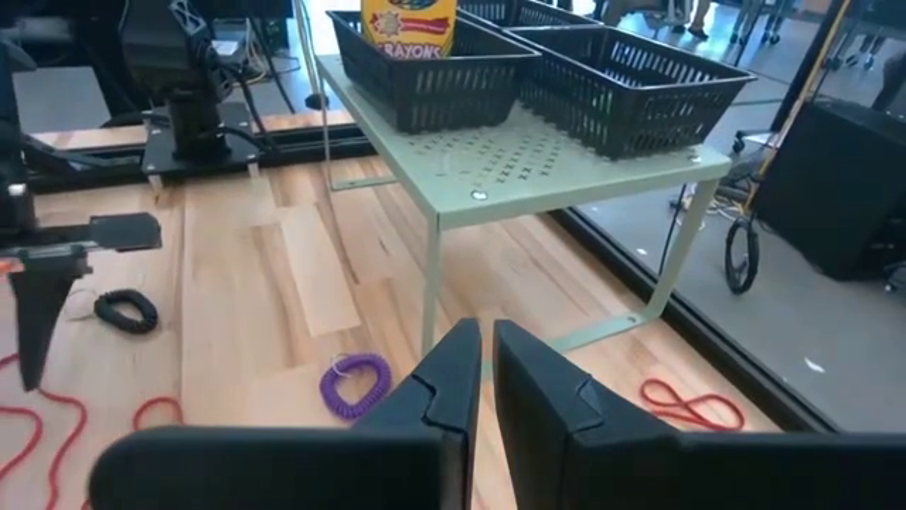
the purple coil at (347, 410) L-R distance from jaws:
left: 3.1in
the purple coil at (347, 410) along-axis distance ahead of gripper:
6.2in
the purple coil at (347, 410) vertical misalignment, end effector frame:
down: 5.9in
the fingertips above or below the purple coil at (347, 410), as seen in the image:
above
